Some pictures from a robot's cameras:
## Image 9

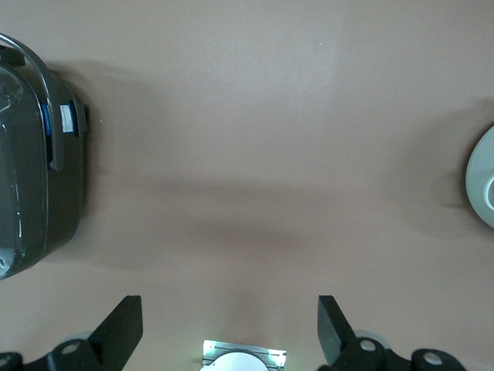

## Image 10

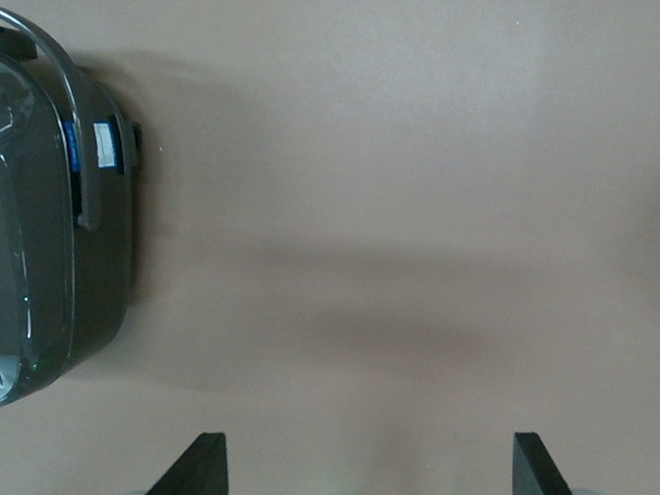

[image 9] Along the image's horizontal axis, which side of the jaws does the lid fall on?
Left
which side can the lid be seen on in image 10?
Left
